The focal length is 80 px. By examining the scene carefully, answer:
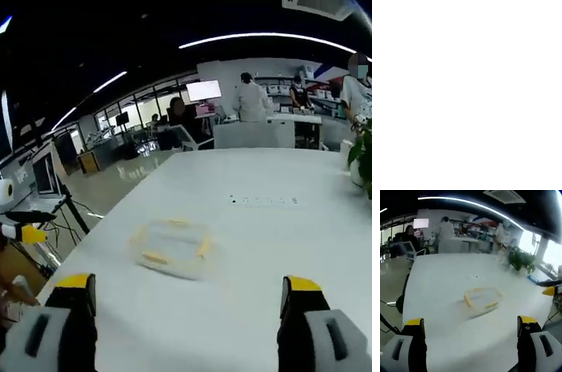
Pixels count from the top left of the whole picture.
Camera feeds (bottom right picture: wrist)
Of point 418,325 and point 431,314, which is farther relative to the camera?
point 431,314

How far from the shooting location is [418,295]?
0.366 metres

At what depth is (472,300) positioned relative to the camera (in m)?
0.416

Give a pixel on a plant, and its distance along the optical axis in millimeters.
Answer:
(521, 260), 713 millimeters

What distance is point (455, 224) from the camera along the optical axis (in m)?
3.608

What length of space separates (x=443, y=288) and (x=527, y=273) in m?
0.951

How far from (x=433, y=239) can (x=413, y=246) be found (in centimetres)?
114.6

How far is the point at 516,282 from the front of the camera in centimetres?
65.5

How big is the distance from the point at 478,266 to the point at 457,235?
3789 mm

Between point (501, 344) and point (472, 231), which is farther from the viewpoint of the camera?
point (472, 231)

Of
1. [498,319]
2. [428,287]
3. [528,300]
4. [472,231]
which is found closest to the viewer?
[498,319]

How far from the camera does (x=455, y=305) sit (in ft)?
1.214

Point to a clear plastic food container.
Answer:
(482,301)

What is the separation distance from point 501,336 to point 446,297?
1.069ft

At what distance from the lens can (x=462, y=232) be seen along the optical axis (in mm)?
3626

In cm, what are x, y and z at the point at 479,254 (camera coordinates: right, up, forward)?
(13.3, 41.6, 120.3)

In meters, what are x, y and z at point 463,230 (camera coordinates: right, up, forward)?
(-0.365, 2.634, 3.588)

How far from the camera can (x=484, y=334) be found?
267 mm

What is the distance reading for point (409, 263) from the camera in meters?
1.897

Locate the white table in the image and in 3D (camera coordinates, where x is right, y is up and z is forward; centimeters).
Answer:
(445,277), at (-17.6, 2.5, 54.5)
